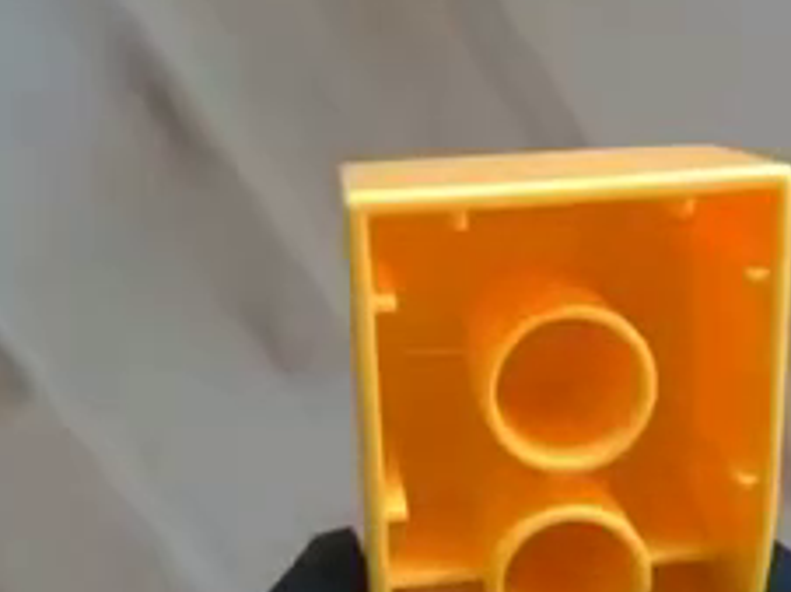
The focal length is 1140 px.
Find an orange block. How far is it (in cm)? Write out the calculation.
Pixel: (565, 274)
Opposite edges: (371, 552), (770, 527)
Span in pixels = √((770 − 371)² + (552 − 527)²) = 400 px
True span ≈ 3.0 cm
Depth = focal length × true span / span in pixels = 1140 × 3.0 / 400 = 8.6 cm
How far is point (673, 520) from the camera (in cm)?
9.0
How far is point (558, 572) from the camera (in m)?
0.092
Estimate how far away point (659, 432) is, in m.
0.089
